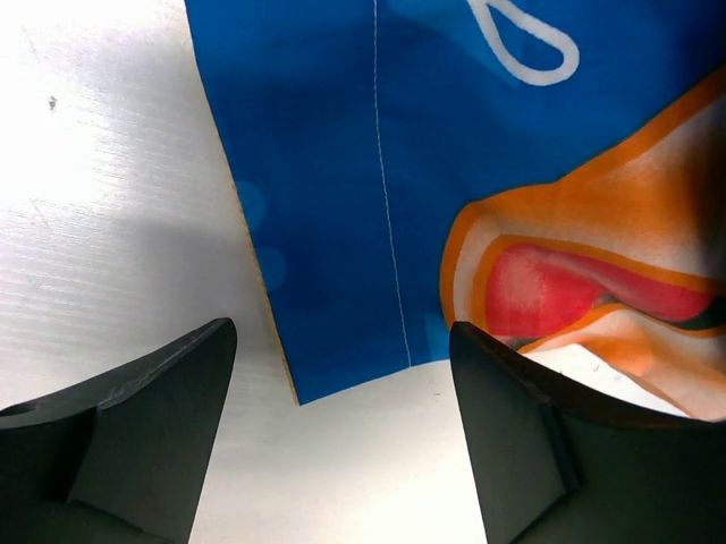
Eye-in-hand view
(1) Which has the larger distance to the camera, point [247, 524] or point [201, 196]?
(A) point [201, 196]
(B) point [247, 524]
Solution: B
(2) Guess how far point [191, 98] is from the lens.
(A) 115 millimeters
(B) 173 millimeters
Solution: A
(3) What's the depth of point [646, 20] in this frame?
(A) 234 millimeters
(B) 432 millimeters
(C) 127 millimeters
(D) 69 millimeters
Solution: C
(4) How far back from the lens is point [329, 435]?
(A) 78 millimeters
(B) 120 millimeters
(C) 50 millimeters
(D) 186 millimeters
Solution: D
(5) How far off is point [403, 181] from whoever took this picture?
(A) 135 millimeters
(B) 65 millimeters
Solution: A
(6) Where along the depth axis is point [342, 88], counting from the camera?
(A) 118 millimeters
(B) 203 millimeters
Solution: A
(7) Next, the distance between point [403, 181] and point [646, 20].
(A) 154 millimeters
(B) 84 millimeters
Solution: B
